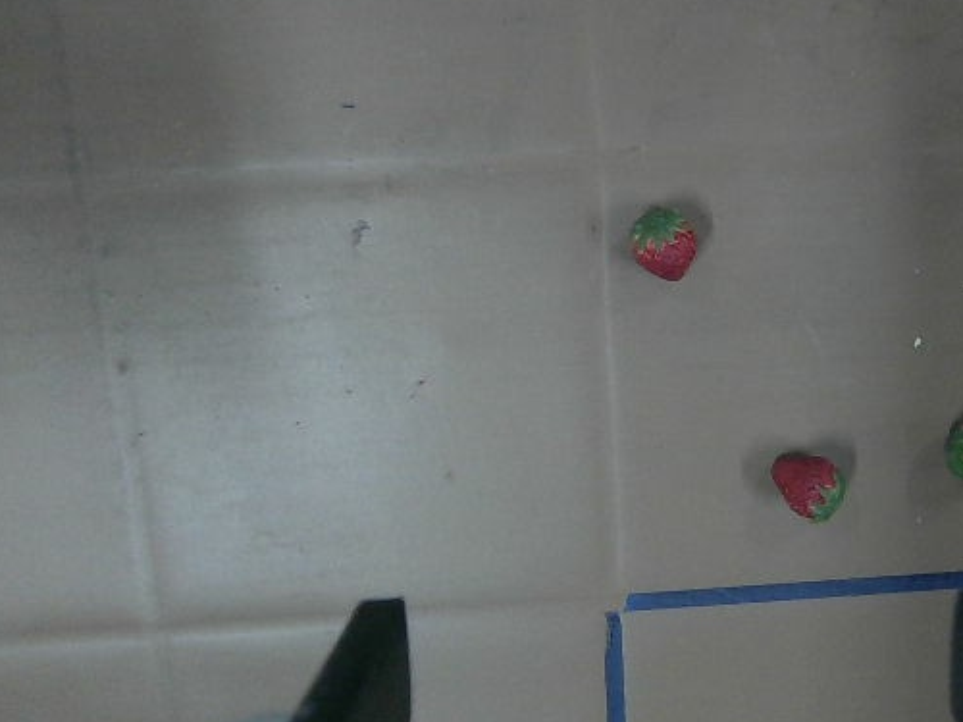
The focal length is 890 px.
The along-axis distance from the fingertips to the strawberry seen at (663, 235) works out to 276 mm.
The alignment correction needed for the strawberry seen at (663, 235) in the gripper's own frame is 12 mm to the right and 59 mm up.
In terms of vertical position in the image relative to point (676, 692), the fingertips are further up.
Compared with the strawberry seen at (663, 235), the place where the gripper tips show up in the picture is lower.
